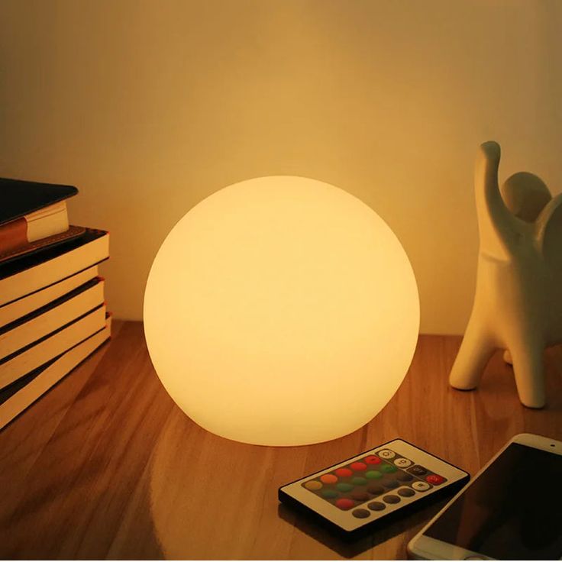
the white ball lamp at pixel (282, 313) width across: 135 mm
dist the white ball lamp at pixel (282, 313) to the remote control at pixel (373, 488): 95 mm
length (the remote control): 91 mm
